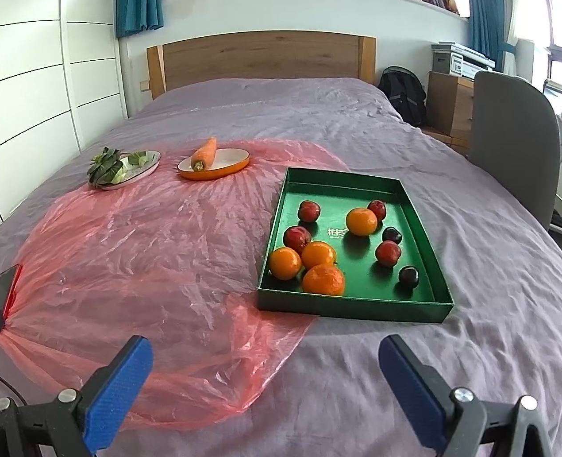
Estimate the camera's range to the bed at x=362, y=106.
a) 607 millimeters b) 1254 millimeters c) 294 millimeters
b) 1254 millimeters
The surface at x=257, y=324 or the surface at x=249, y=38: which one is nearer the camera?
a) the surface at x=249, y=38 b) the surface at x=257, y=324
b) the surface at x=257, y=324
If I'm looking through this camera, how far away is the surface at x=249, y=148?
a) 666 millimeters b) 1365 millimeters c) 2800 millimeters d) 5742 millimeters
a) 666 millimeters
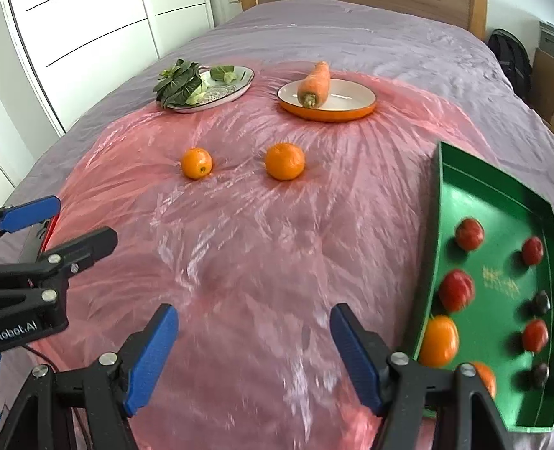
Estimate the camera's range to the surface at x=167, y=95.
a) 408 millimeters b) 867 millimeters
a) 408 millimeters
The surface at x=427, y=364 or the surface at x=243, y=221: which one is nearer the camera?
a) the surface at x=427, y=364 b) the surface at x=243, y=221
a) the surface at x=427, y=364
If I'm looking through this camera, how far away is the surface at x=269, y=348?
a) 371 millimeters b) 79 millimeters c) 36 millimeters d) 171 millimeters
d) 171 millimeters
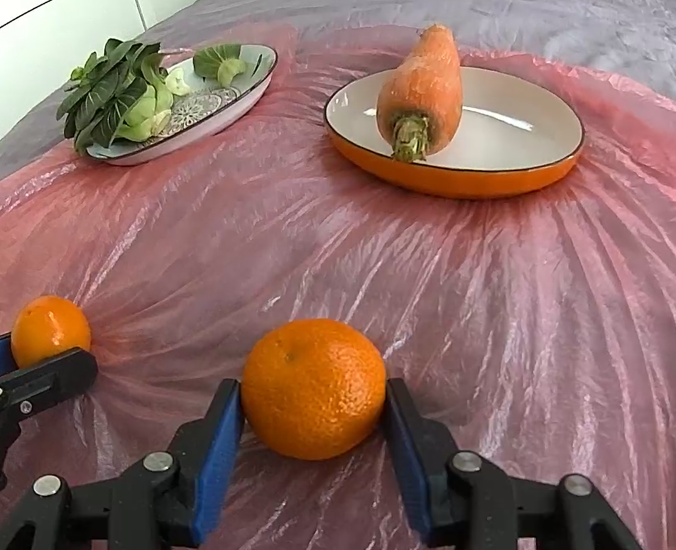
Estimate the camera's range to the carrot at x=424, y=85.
a) 390 millimeters b) 92 millimeters c) 189 millimeters
c) 189 millimeters
The orange-rimmed plate at x=512, y=167 or the surface at x=573, y=94: which one is nearer the camera?
a) the orange-rimmed plate at x=512, y=167 b) the surface at x=573, y=94
a) the orange-rimmed plate at x=512, y=167
If I'm looking through this camera, how far away is the surface at x=232, y=197?
a) 203 millimeters b) 119 millimeters
a) 203 millimeters
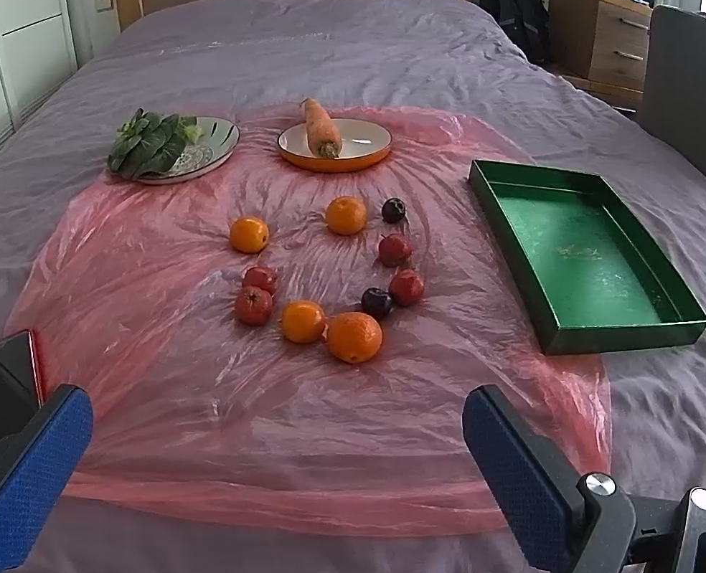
Estimate the camera's range to the biggest orange at x=354, y=337.
a) 137 millimeters b) 352 millimeters c) 564 millimeters d) 220 millimeters
b) 352 millimeters
The surface at x=452, y=318 or the carrot at x=318, y=125: which one is nearer the camera?
a) the surface at x=452, y=318 b) the carrot at x=318, y=125
a) the surface at x=452, y=318
If I'm looking through this camera, how far away is the pink plastic sheet at x=157, y=394?
a) 724 millimeters b) 475 millimeters c) 311 millimeters d) 204 millimeters
c) 311 millimeters
